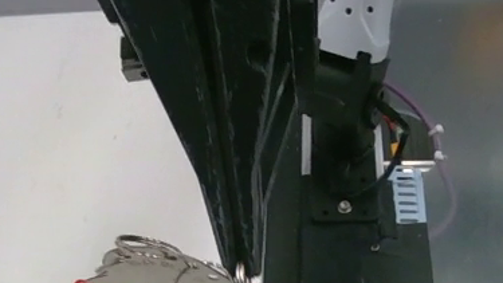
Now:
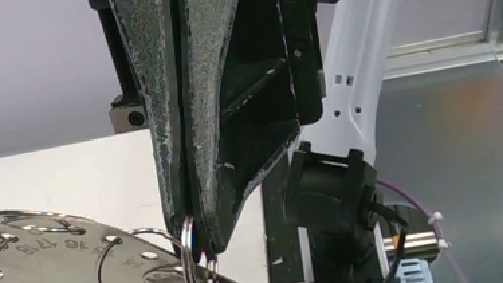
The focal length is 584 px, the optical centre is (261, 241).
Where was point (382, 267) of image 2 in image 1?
[378, 168]
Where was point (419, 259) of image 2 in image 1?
[413, 166]
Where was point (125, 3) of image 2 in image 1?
moved
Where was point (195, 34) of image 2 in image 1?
moved
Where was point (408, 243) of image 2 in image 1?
[406, 150]
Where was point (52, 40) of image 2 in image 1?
out of view
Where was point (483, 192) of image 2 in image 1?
[487, 112]
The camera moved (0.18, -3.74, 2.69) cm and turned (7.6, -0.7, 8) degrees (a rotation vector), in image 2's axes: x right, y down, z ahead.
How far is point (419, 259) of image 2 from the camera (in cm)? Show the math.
Same point in image 1: (413, 166)
Lens distortion: small
Corrected for the turn = (413, 166) rotated by (-7.6, 0.7, -8) degrees = (413, 223)
Disparity in y = 223 - 259 = -36 px
Pixels from centre = 223 - 241 = -18 px
Depth = (focal length · move down - pixels from centre · move ahead) / disparity = (584 · (-3.74) - (-18) · 2.69) / (-36) = (-2184.16 - (-48.42)) / (-36) = -2135.74 / (-36) = 59.3 cm
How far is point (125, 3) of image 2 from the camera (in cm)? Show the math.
Same point in image 1: it moved, so can't triangulate
Estimated depth ≈ 14.9 cm
